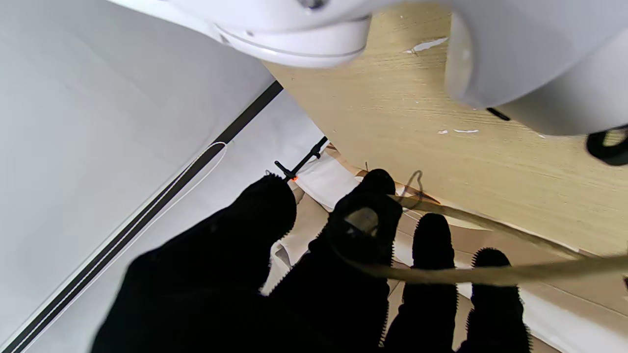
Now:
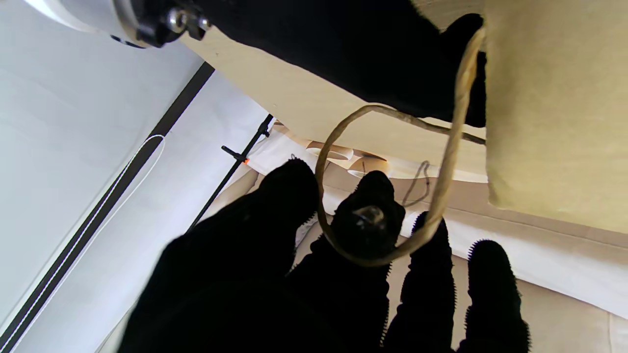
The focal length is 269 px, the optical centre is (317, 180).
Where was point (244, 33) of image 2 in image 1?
moved
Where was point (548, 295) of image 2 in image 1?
out of view
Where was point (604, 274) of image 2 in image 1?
out of view
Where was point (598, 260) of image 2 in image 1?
out of view
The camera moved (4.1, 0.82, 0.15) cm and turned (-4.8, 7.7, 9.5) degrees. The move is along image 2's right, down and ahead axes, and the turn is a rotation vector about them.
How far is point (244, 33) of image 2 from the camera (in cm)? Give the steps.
Match in image 1: it moved, so can't triangulate
Depth ≈ 11.5 cm
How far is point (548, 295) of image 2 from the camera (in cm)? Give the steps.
Match in image 1: out of view, so can't triangulate
Depth ≈ 46.5 cm
